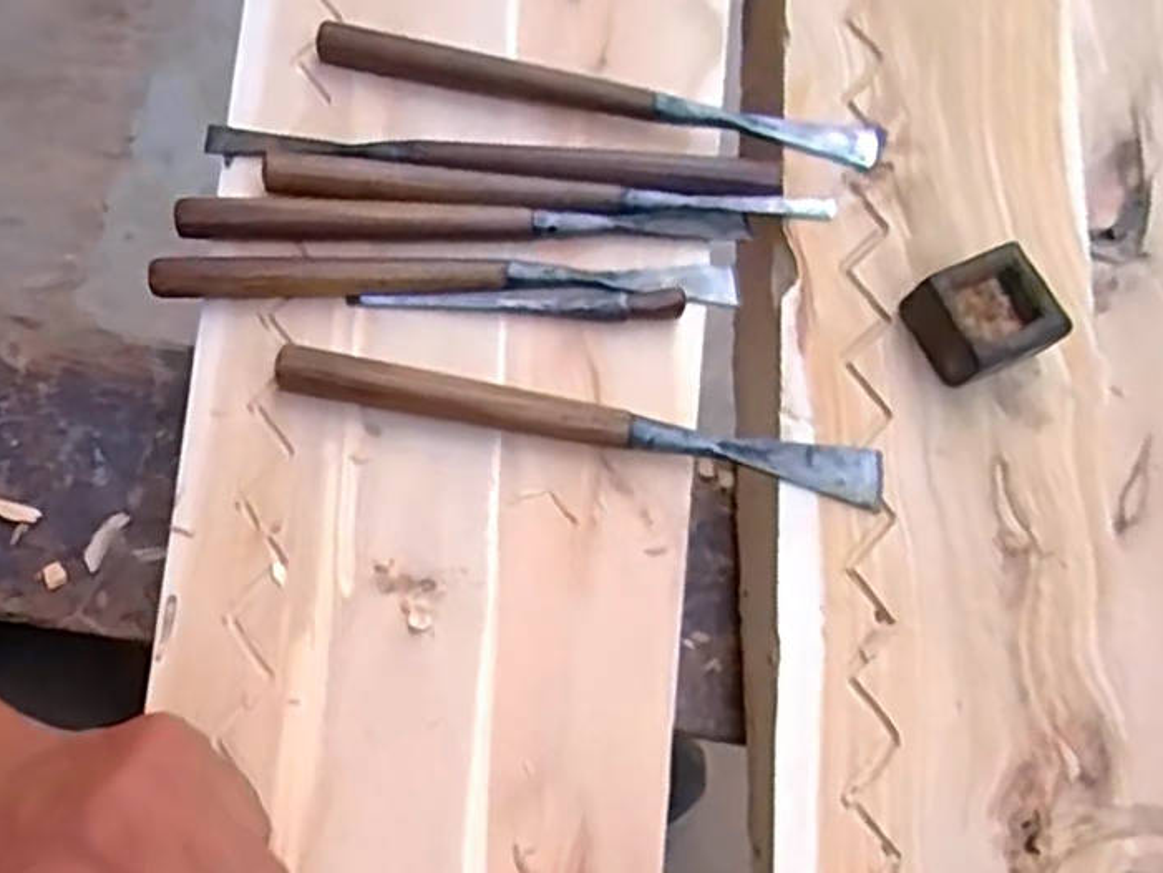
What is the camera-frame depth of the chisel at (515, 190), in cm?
43.6
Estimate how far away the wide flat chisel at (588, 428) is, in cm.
40.3
